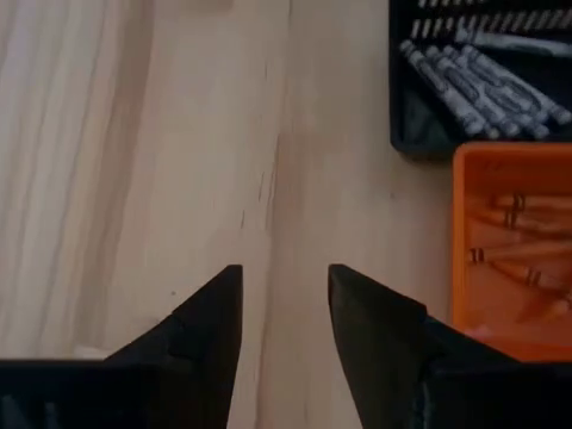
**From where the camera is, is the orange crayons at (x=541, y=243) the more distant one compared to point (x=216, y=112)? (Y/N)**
N.

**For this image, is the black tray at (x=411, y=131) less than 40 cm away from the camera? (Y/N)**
Y.

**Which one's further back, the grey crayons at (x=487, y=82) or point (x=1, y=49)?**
Point (x=1, y=49).

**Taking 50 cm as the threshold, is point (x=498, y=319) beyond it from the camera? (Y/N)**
N.

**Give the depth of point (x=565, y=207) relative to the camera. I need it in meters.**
0.239 m.

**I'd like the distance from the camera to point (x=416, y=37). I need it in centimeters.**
26.6 cm.

